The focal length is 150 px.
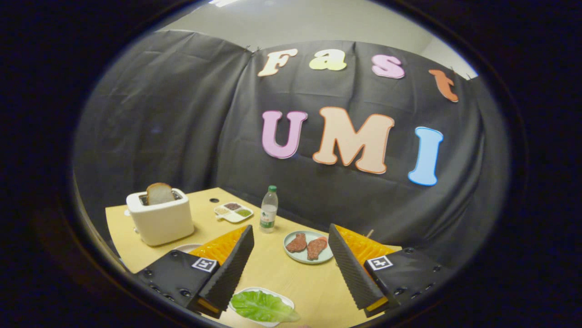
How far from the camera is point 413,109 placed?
0.45 meters

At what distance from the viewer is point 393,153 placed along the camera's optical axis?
53.5 centimetres

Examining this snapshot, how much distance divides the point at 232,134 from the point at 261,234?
73.7cm

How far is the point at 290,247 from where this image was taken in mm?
478

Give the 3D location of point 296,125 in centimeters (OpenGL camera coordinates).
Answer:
(0.9, 25.6, -72.8)

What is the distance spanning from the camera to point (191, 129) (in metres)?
0.77

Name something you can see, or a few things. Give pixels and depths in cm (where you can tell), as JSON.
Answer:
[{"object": "white plate", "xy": [186, 248], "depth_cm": 29.6}, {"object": "green leaf", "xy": [263, 307]}, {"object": "plastic water bottle", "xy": [268, 210]}, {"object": "grey plate", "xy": [297, 256], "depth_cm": 44.2}, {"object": "white toaster", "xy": [160, 217]}, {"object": "white tray", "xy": [285, 299]}]

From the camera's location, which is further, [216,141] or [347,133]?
[216,141]

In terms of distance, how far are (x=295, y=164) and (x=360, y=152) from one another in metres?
0.33

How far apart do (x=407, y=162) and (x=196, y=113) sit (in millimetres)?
1238

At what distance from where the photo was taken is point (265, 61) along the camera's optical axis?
0.78m

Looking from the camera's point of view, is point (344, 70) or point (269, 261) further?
point (344, 70)

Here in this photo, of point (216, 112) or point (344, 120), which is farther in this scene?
point (216, 112)

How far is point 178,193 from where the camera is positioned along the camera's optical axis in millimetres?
393

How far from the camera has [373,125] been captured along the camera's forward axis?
0.56 meters

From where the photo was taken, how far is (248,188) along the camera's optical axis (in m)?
0.92

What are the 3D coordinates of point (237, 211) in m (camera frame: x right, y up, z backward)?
(-0.277, -0.227, -0.653)

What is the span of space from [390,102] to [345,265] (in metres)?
0.72
